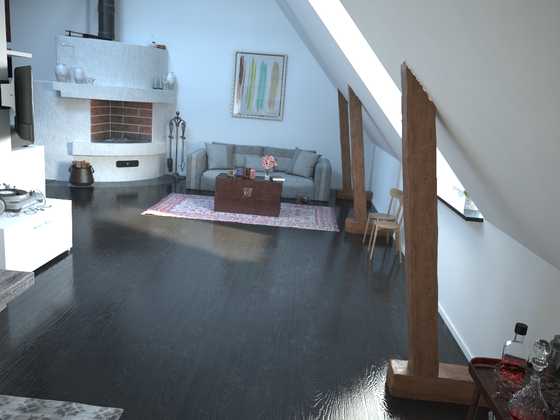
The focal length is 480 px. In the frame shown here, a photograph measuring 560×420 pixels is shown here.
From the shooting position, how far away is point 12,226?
3.77 meters

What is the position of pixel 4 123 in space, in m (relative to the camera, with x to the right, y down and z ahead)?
(-2.57, -0.81, 4.52)

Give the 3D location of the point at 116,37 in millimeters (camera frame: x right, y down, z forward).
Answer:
(-3027, -3189, 8964)

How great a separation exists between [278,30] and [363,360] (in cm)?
702

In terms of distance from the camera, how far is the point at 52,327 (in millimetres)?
3291

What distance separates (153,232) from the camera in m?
5.61

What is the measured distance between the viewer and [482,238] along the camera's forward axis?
10.8 feet

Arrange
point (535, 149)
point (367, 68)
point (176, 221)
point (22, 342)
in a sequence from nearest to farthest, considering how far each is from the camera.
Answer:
point (535, 149)
point (22, 342)
point (367, 68)
point (176, 221)

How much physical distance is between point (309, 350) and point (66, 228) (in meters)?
2.76

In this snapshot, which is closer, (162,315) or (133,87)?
(162,315)

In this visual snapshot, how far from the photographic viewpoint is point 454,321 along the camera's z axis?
3.67m

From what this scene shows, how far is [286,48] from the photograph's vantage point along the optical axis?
29.0 ft

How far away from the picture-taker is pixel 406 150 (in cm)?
252

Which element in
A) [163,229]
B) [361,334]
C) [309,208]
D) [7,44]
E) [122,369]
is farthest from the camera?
[7,44]

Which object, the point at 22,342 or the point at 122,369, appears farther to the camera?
the point at 22,342

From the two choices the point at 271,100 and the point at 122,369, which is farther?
the point at 271,100

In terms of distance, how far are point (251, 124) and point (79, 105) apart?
9.92 feet

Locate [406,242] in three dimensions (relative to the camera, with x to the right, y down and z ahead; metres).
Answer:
(0.71, 0.18, 2.73)

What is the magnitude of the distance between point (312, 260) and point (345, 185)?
3533 mm

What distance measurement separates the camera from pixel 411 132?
249 centimetres

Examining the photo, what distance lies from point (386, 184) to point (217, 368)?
15.7 feet

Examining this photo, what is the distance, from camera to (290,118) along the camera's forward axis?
9.10 meters

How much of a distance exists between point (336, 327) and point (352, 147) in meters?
2.99
